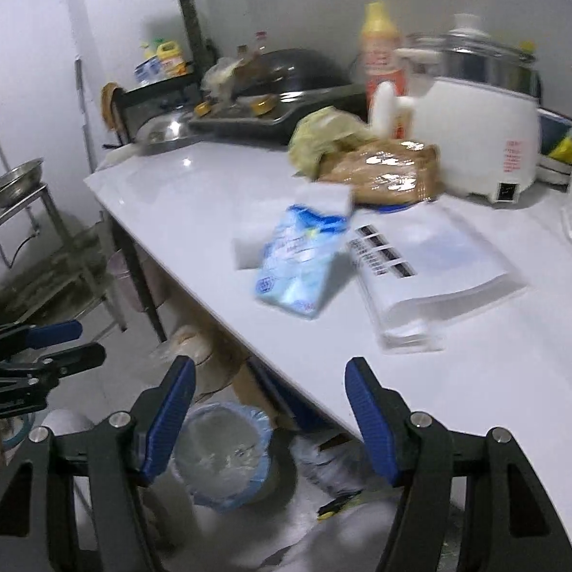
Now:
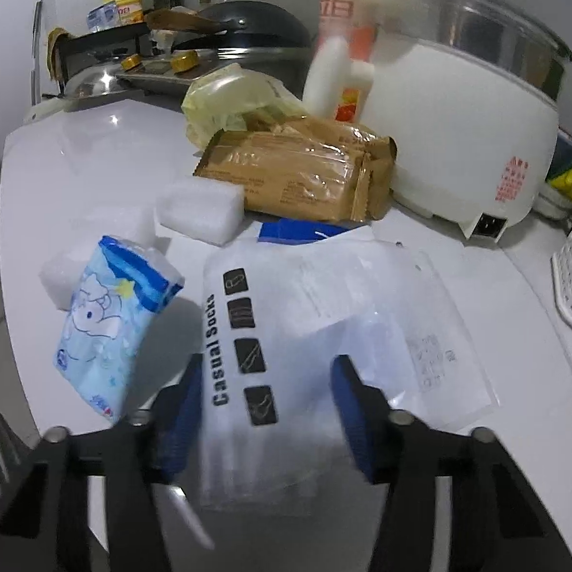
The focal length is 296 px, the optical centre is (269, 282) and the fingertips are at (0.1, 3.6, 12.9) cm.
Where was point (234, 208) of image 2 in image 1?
[350, 198]
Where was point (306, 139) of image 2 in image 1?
[383, 153]
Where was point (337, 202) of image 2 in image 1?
[411, 191]
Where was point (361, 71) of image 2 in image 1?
[405, 103]
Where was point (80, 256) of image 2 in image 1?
[260, 226]
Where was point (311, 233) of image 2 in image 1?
[400, 208]
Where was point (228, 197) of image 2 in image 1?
[345, 191]
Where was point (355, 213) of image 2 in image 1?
[422, 196]
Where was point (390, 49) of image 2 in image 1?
[421, 86]
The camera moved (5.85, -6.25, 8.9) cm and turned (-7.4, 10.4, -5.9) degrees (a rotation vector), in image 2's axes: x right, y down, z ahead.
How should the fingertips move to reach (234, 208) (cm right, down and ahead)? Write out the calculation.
Match in image 1: (350, 198)
Lens distortion: too large to triangulate
Estimated depth ≈ 17.6 cm
Right of the camera = (x − centre x) × depth ÷ focal length = (234 − 269) × 17.6 ÷ 296 = -2.1 cm
Down from the camera = (y − centre y) × depth ÷ focal length = (208 − 282) × 17.6 ÷ 296 = -4.4 cm
Offset = (right, down, depth) − fingertips = (-2.1, -4.4, 17.6) − (0.1, 3.6, 12.9) = (-2.2, -8.0, 4.7) cm
Between the fingers? no
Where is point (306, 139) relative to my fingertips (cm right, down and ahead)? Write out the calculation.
Match in image 1: (383, 153)
Lens distortion: too large to triangulate
Estimated depth ≈ 18.1 cm
Right of the camera ≈ 2.5 cm
Down from the camera ≈ -9.6 cm
Offset = (right, down, depth) − fingertips = (2.5, -9.6, 18.1) − (0.1, 3.6, 12.9) = (2.4, -13.2, 5.2) cm
Between the fingers? no
